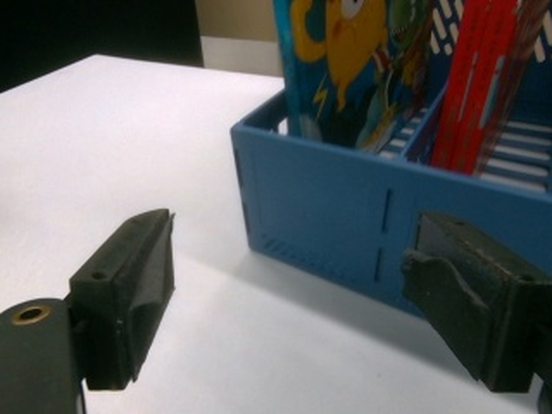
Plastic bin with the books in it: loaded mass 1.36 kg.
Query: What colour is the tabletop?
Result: The tabletop is white.
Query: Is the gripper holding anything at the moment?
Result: No, there's nothing held between the jaws.
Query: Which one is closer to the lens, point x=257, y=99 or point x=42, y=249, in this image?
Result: Point x=42, y=249
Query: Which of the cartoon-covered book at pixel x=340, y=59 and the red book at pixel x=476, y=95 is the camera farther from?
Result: The cartoon-covered book
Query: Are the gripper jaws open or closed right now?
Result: The jaws are open, with a wide gap between them.
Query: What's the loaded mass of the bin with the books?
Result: 1.36 kg
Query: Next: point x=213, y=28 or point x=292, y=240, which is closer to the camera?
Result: Point x=292, y=240
